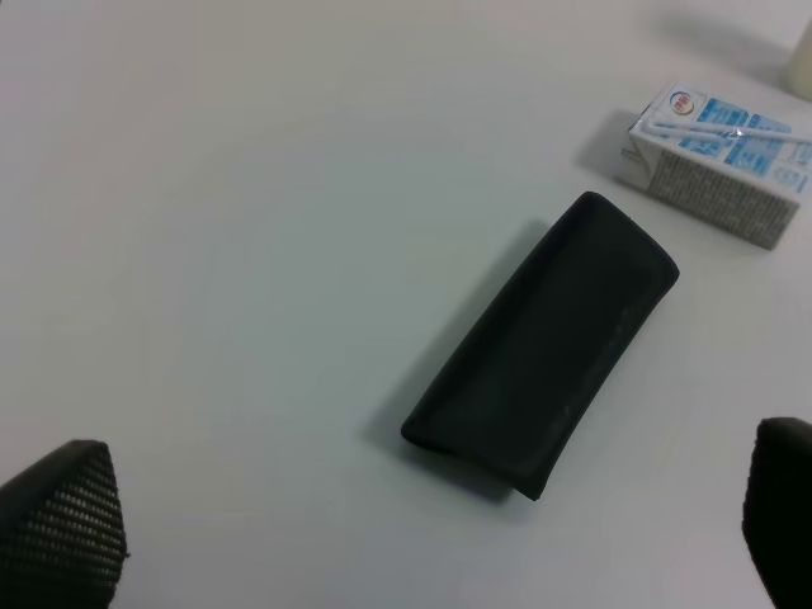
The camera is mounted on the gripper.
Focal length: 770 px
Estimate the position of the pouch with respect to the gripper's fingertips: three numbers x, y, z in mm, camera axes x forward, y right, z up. 265, 62, 9
